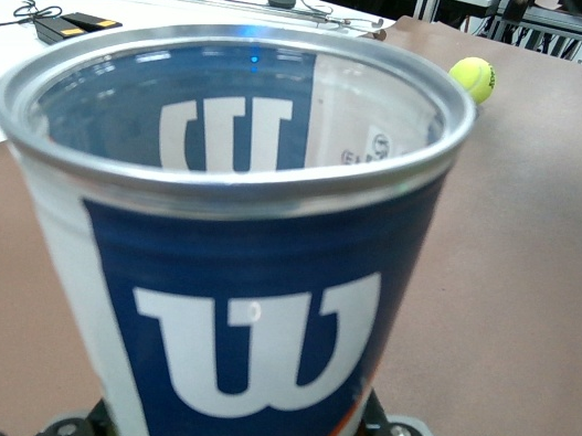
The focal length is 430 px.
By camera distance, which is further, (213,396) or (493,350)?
(493,350)

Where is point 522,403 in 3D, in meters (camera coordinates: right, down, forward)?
(0.148, 0.118, 0.271)

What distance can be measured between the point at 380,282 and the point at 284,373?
0.024 metres

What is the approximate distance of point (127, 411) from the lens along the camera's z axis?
0.280ft

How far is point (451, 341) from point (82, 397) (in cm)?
24.5

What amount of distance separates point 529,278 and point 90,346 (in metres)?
0.380

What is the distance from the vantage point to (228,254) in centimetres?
6.1

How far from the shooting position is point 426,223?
2.95 inches

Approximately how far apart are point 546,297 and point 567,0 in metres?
1.623

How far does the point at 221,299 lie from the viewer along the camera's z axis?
0.065 meters

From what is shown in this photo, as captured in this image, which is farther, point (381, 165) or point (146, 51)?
point (146, 51)

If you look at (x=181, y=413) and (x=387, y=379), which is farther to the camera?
(x=387, y=379)

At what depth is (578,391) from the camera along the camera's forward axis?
284 millimetres

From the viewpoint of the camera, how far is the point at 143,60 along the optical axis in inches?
4.23

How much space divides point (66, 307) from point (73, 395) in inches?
2.82

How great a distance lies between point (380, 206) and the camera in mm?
64

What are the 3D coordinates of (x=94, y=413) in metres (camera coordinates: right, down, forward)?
(-0.056, 0.056, 0.117)

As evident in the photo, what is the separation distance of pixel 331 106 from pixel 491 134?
1.869ft

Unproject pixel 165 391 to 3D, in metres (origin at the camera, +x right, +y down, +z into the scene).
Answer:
(-0.023, 0.032, 0.076)

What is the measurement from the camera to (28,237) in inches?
13.26

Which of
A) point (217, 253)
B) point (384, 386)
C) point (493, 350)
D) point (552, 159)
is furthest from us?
point (552, 159)

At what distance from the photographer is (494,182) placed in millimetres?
500

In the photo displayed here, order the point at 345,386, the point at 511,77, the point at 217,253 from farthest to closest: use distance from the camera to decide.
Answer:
1. the point at 511,77
2. the point at 345,386
3. the point at 217,253
